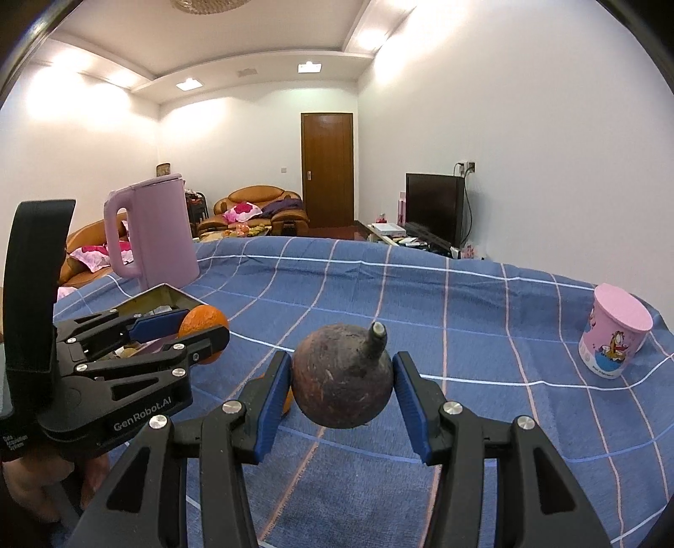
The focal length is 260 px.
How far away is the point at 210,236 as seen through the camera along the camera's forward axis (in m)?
2.401

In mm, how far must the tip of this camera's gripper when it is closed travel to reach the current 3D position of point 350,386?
35

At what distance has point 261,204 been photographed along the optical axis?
362.0 cm

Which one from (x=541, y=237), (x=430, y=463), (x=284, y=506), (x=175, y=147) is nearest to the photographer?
(x=430, y=463)

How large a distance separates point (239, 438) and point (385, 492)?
12.3cm

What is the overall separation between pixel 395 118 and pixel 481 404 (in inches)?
117.11

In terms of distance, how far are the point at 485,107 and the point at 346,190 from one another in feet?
10.952

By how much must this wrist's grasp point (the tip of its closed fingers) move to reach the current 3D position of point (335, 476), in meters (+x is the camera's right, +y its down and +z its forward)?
(-0.004, 0.088, 0.011)

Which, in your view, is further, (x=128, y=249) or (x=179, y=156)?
(x=179, y=156)

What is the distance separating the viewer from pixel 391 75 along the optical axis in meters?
2.163

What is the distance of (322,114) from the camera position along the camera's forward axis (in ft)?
11.898

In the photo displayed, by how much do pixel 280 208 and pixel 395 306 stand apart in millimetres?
3396

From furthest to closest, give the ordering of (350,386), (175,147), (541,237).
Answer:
(175,147) > (541,237) > (350,386)

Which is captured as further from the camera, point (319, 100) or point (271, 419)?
point (319, 100)

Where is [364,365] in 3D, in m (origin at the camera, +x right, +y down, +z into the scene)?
(0.009, 0.029, 0.097)

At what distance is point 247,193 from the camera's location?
357.9 cm

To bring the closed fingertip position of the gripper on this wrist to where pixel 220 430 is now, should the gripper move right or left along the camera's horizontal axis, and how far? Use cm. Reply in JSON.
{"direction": "left", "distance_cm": 3.6}

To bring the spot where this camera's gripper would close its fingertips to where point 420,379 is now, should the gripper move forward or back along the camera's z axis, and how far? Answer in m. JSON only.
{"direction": "back", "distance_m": 0.037}

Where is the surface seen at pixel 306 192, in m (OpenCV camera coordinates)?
(-0.560, -1.645, 4.138)

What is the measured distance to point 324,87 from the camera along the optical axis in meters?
3.410

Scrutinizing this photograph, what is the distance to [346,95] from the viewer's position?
11.598 feet

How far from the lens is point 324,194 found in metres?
4.214

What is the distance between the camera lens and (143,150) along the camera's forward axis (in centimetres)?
279.8

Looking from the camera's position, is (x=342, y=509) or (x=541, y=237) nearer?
(x=342, y=509)

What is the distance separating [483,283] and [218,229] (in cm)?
343.5

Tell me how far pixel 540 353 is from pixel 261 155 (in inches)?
174.88

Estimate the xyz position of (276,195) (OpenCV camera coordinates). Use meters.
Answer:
(-0.980, -1.457, 3.728)
